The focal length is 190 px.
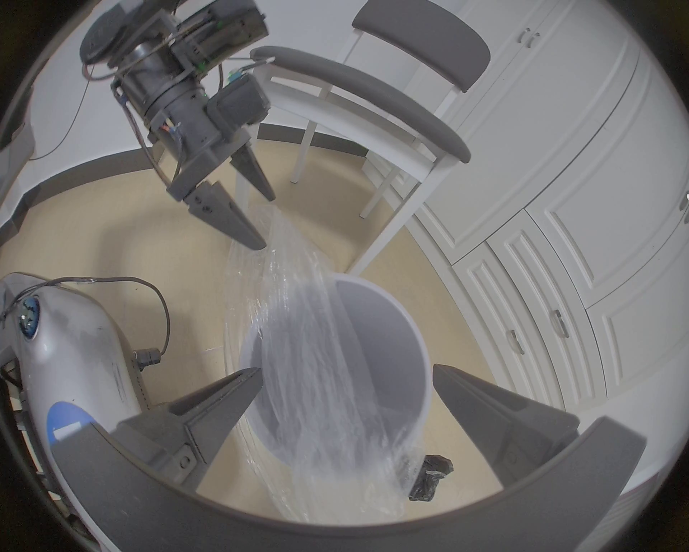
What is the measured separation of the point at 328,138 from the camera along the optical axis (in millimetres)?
994

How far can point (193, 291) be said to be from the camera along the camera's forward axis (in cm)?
34.9

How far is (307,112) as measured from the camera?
0.732ft

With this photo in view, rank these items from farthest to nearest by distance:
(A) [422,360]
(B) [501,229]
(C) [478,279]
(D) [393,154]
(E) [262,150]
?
(E) [262,150] → (C) [478,279] → (B) [501,229] → (D) [393,154] → (A) [422,360]

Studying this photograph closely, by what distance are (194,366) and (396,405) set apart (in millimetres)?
370

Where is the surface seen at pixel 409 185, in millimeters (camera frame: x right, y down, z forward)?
(311, -435, 813)

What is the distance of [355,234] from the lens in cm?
69.2

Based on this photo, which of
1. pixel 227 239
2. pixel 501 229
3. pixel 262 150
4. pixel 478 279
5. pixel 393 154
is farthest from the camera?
pixel 262 150

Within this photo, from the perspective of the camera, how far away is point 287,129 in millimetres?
847

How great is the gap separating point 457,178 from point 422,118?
574 mm

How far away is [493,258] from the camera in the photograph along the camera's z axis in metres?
0.573

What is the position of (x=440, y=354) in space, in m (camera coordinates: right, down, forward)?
(0.324, 0.261, 0.559)

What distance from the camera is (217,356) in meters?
0.311

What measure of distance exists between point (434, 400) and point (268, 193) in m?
0.642

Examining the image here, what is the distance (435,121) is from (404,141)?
0.187 feet

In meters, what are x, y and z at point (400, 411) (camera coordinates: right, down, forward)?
(0.073, 0.176, 0.206)

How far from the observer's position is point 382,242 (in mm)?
392

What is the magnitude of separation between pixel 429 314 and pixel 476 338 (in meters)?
0.292

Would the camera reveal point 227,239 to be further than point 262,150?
No

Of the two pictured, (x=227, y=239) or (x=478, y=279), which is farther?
(x=478, y=279)

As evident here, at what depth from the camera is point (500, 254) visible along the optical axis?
0.544m

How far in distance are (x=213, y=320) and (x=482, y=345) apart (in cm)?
94.2

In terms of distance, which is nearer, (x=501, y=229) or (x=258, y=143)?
(x=501, y=229)
